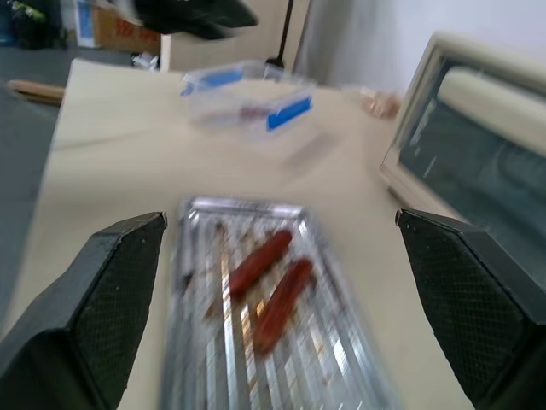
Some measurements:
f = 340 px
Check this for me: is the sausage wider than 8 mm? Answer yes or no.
Yes
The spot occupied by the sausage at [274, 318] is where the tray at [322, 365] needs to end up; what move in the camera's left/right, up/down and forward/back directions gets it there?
33 mm left, then 29 mm up, then 9 mm forward
